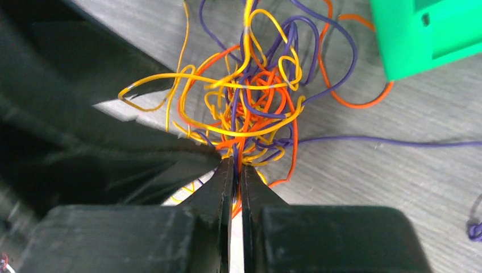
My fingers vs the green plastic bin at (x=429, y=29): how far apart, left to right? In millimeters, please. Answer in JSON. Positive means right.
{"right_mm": 65}
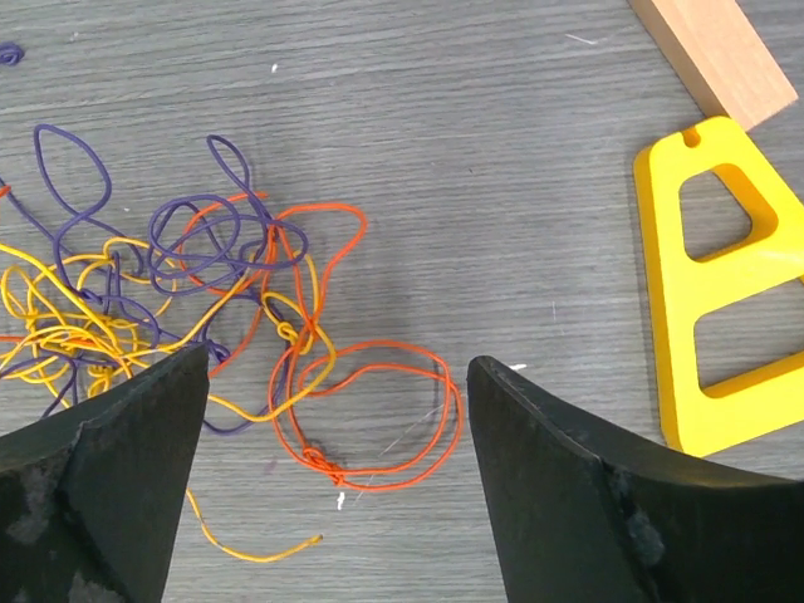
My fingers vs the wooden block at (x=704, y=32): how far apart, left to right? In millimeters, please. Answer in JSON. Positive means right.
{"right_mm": 142}
